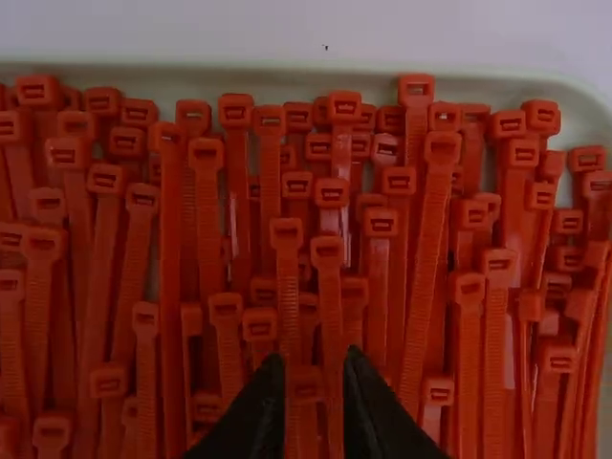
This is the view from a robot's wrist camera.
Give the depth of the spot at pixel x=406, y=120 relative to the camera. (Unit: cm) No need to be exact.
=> 10 cm.
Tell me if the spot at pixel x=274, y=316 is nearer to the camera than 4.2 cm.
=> No.
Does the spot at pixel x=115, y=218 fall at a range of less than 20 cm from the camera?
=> Yes.
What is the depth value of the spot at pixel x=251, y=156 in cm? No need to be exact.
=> 11 cm from the camera.
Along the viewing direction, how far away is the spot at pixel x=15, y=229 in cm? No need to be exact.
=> I'd estimate 10 cm.
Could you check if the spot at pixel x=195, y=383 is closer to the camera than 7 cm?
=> No.
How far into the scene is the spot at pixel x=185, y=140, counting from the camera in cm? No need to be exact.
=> It's roughly 10 cm from the lens.
